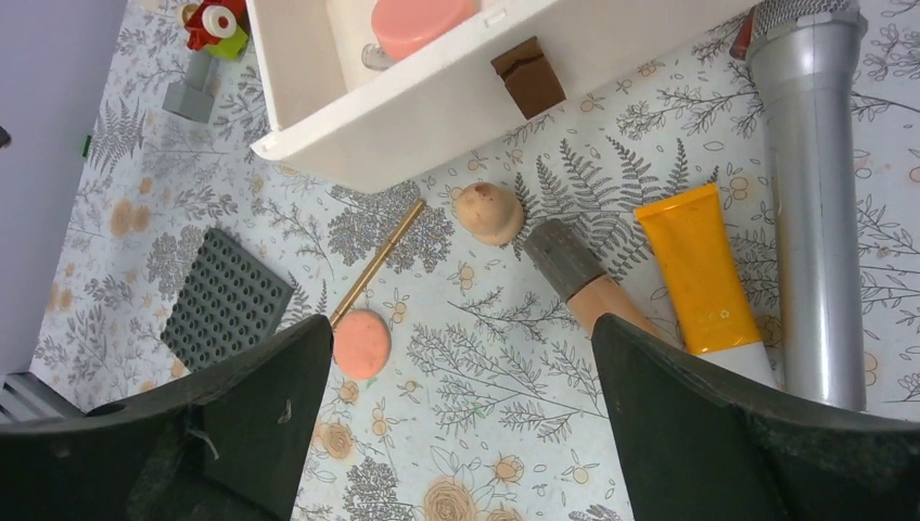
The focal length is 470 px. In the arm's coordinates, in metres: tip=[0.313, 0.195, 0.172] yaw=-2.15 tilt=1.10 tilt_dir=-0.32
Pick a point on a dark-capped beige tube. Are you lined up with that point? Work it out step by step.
Dark-capped beige tube: at (579, 277)
Where the gripper would land if lowered straight down: (584, 333)
Error right in the image ≈ 0.006 m
Error up in the image ≈ 0.031 m
Image right, in the arm's axes = (cos(yaw), sin(yaw)) = (cos(-2.15), sin(-2.15)) = (-0.547, -0.837)
Image up, in the arm's axes = (-sin(yaw), cos(yaw)) = (0.837, -0.547)
Move = error right * image right + error up * image up = 0.006 * (-0.547, -0.837) + 0.031 * (0.837, -0.547) = (0.023, -0.022) m
Target = tip + move = (0.313, 0.195) + (0.023, -0.022) = (0.336, 0.173) m
Distance to move = sqrt(0.023^2 + (-0.022)^2) = 0.032 m
Lined up (within 0.02 m)? 0.032 >= 0.02, so no
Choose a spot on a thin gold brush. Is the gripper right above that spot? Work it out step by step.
Thin gold brush: at (378, 264)
Where the gripper would land if lowered straight down: (584, 333)
Error right in the image ≈ -0.157 m
Error up in the image ≈ 0.055 m
Image right, in the arm's axes = (cos(yaw), sin(yaw)) = (cos(-2.15), sin(-2.15)) = (-0.547, -0.837)
Image up, in the arm's axes = (-sin(yaw), cos(yaw)) = (0.837, -0.547)
Move = error right * image right + error up * image up = -0.157 * (-0.547, -0.837) + 0.055 * (0.837, -0.547) = (0.132, 0.101) m
Target = tip + move = (0.313, 0.195) + (0.132, 0.101) = (0.445, 0.296) m
Distance to move = sqrt(0.132^2 + 0.101^2) = 0.166 m
Lined up (within 0.02 m)? 0.166 >= 0.02, so no
